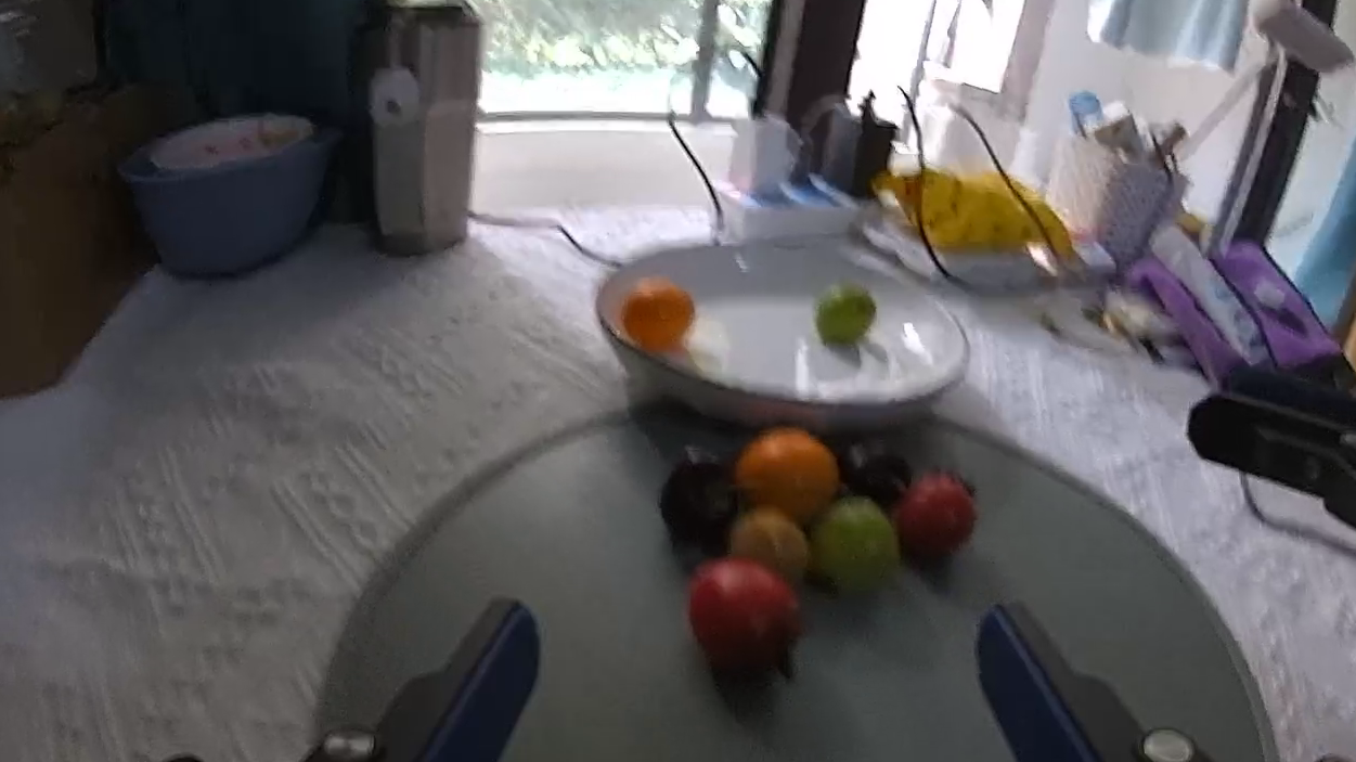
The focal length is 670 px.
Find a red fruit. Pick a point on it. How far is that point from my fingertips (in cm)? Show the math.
Where the fingertips would meet: pixel (749, 611), depth ≈ 13.1 cm
Red fruit: pixel (933, 518), depth ≈ 21.5 cm
Ahead = object depth − fingertip depth = 21.5 − 13.1 = 8.4 cm
Right of the fingertips ≈ 6.1 cm
Down from the fingertips ≈ -0.8 cm
Total distance = √(ahead² + right² + down²) = √(8.4² + 6.1² + (-0.8)²) = 10.4 cm
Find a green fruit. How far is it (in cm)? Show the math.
Position in the image: (855, 553)
Edges: (855, 498), (855, 591)
Size in pixels = 591 − 498 = 93 px
Physical size ≈ 2.9 cm
Depth = focal length × physical size / size in pixels = 670 × 2.9 / 93 = 20.9 cm
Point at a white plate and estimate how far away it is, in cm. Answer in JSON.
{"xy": [753, 362], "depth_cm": 30.8}
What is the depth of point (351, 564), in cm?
18.6
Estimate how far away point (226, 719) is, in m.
0.130
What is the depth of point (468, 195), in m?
0.383
